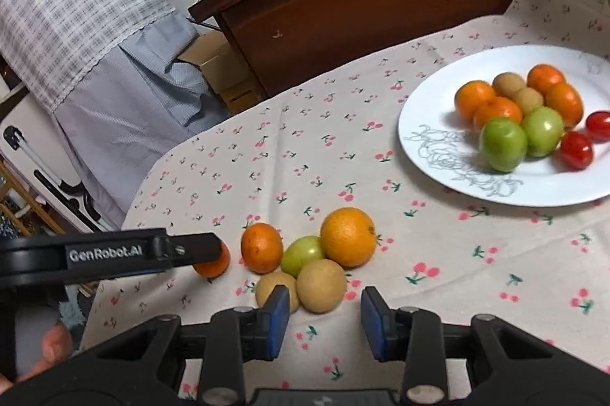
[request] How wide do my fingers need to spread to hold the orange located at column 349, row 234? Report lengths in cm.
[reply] 3.1cm
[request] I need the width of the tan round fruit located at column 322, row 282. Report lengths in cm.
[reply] 2.7cm
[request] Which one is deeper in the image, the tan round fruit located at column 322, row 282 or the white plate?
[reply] The white plate
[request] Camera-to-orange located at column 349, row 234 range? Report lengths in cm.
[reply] 18.6cm
